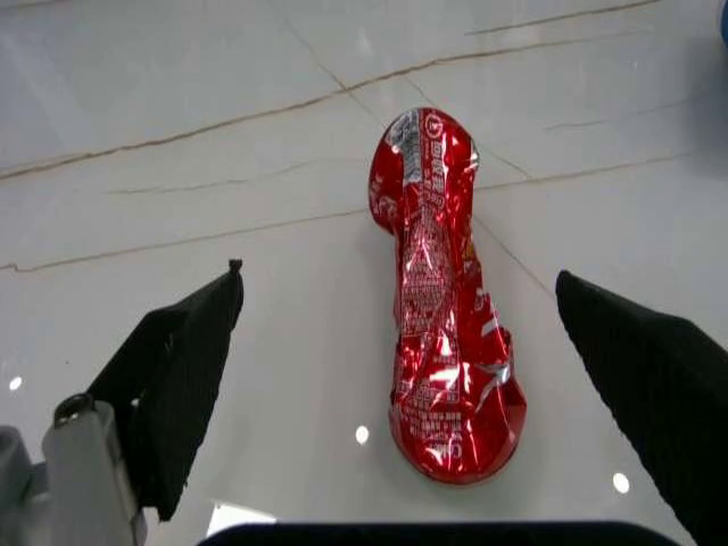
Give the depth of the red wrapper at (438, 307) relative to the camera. Estimated at 0.144 m.
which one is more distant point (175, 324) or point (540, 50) point (540, 50)
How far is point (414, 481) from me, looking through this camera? The camera is 0.149 m from point (414, 481).
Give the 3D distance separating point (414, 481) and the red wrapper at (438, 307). They're about 0.055 m apart.
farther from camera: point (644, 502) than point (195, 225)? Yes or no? no
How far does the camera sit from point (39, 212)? Close to 0.272 m.
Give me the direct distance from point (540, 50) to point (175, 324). It's about 0.303 m.
